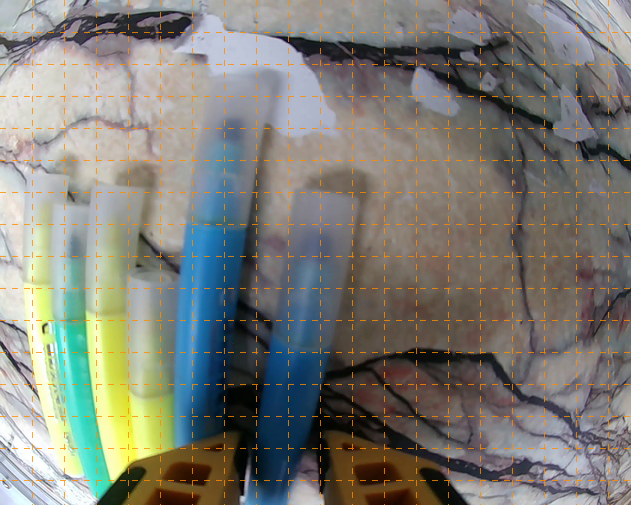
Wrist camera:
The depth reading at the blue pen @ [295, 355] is 75 mm.
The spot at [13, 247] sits 98 mm from the camera.
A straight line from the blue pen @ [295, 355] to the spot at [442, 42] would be 94 mm long.
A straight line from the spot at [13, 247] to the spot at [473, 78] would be 171 mm long.
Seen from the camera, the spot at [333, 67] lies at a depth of 75 mm.
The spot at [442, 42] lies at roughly 69 mm from the camera.
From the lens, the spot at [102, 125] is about 85 mm away.
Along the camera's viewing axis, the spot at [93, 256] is 79 mm out.
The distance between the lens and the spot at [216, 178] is 74 mm.
